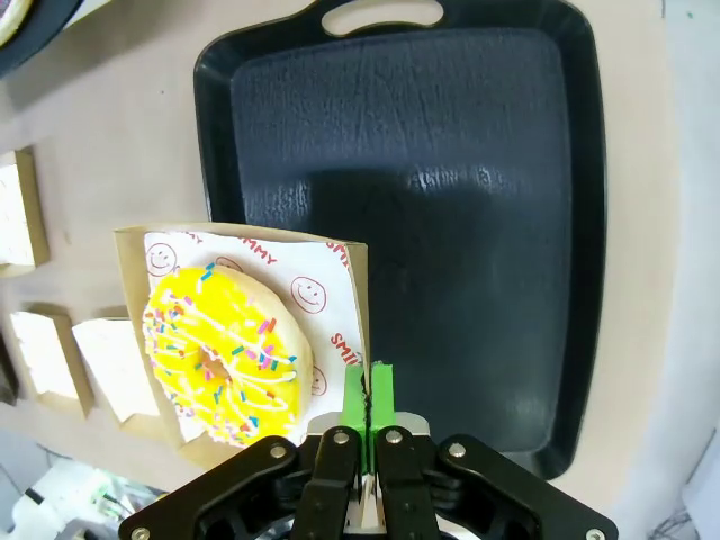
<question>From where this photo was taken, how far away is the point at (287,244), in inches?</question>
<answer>5.9 inches</answer>
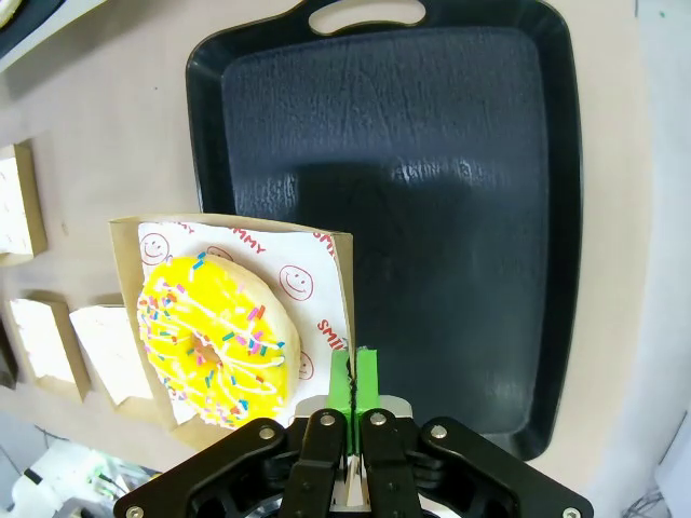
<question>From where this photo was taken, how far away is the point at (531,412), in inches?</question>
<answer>12.5 inches</answer>
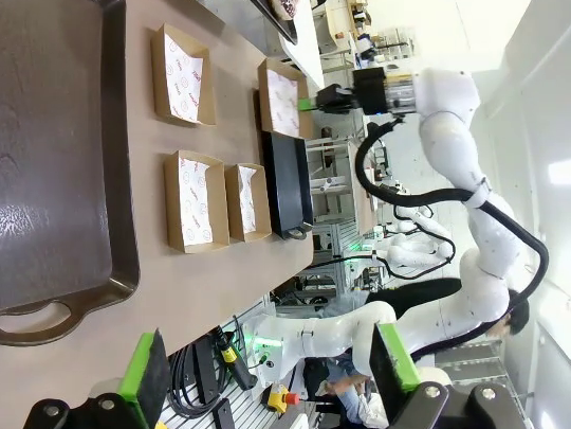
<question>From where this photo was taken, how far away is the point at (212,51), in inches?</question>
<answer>26.9 inches</answer>
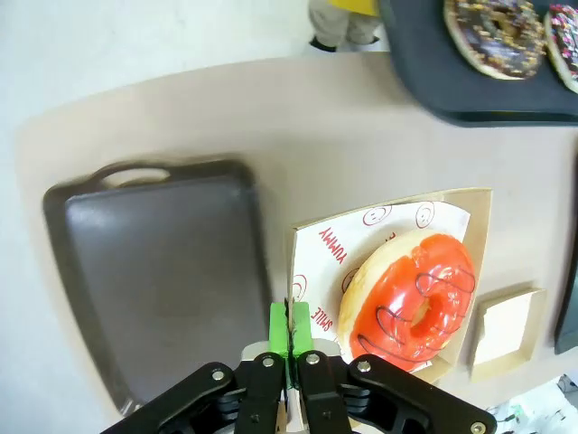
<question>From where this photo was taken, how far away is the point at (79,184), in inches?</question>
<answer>13.0 inches</answer>
